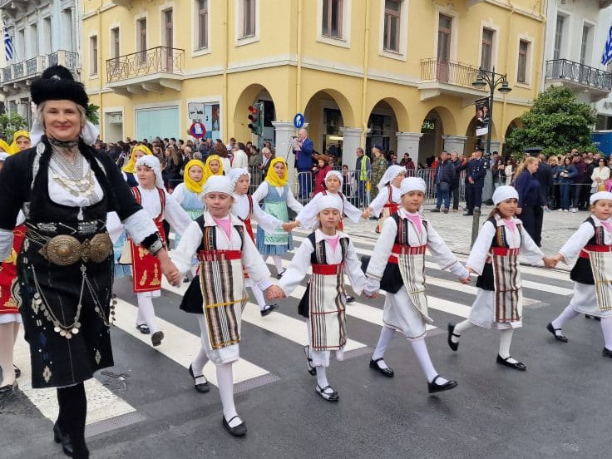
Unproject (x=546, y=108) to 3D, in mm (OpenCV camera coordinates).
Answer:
(10084, -5061, 23477)

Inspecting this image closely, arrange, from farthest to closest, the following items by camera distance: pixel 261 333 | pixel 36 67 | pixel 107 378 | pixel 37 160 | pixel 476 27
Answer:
pixel 36 67 → pixel 476 27 → pixel 261 333 → pixel 107 378 → pixel 37 160

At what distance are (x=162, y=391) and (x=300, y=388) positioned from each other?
1101 millimetres

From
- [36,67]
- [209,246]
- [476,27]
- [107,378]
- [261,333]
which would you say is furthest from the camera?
[36,67]

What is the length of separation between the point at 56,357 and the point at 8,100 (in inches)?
1561

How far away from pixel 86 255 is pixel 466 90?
2127 centimetres

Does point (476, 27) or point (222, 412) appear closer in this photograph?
point (222, 412)

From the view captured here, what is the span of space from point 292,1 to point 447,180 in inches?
290

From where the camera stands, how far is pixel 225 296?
3993 millimetres

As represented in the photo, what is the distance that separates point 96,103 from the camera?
28.0 m

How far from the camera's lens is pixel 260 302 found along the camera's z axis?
6754mm

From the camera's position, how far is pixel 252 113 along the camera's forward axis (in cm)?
1800

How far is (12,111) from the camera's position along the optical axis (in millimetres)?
37368

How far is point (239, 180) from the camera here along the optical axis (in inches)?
271

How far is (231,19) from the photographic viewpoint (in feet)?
65.2

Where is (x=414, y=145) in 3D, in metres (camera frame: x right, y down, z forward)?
(4.15, -3.21, 21.59)

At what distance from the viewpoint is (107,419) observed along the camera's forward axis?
4.09 meters

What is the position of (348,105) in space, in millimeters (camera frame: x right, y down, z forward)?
(1491, -4277, 19649)

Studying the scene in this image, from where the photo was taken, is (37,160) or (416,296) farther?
(416,296)

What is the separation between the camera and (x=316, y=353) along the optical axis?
4.42 metres

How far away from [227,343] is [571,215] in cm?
1618

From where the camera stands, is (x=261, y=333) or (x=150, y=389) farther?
(x=261, y=333)

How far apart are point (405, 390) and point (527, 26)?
24747mm
